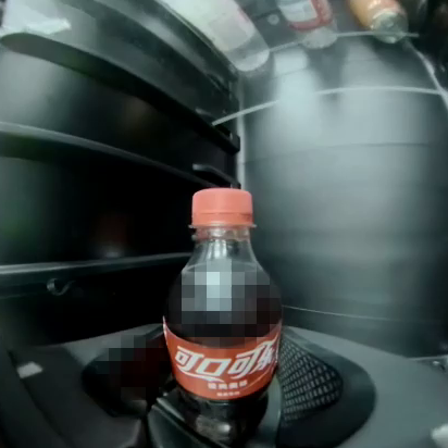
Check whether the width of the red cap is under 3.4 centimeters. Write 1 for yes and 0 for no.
1

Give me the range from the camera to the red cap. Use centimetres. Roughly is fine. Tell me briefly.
It's 7 centimeters away.

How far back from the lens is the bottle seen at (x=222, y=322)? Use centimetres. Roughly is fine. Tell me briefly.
I'd say 6 centimeters.

